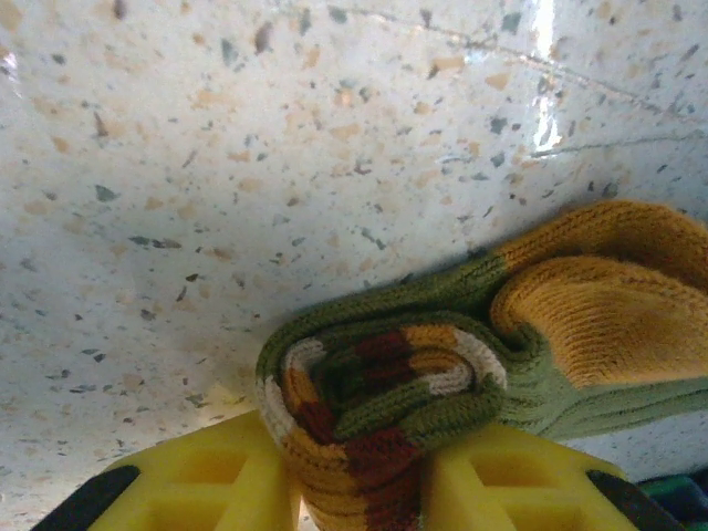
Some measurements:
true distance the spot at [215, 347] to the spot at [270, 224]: 3.1 cm
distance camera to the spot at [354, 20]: 5.1 cm
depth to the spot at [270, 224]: 6.8 cm
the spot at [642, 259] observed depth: 7.9 cm
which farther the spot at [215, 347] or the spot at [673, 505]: the spot at [673, 505]
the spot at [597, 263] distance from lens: 7.6 cm
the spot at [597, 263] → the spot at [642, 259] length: 1.1 cm
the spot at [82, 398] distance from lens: 8.4 cm
